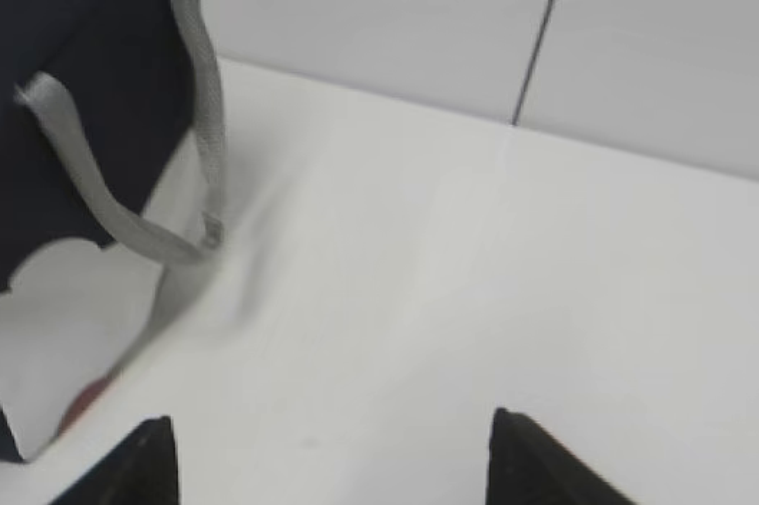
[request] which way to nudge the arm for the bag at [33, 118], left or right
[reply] left
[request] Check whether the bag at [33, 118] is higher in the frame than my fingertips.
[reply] yes
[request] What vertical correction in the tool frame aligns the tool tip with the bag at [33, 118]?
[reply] 35 millimeters up
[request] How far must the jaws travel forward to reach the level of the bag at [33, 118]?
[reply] about 155 millimeters
